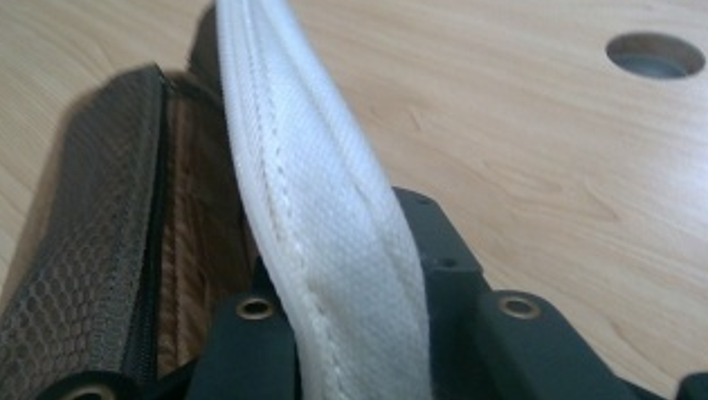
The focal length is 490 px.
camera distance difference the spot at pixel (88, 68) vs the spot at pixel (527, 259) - 5 inches
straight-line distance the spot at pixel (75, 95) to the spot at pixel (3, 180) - 3 inches
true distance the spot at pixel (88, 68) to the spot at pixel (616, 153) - 13 inches
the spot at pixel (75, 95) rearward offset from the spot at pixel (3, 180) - 2 inches
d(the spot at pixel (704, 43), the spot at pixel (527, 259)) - 8 inches
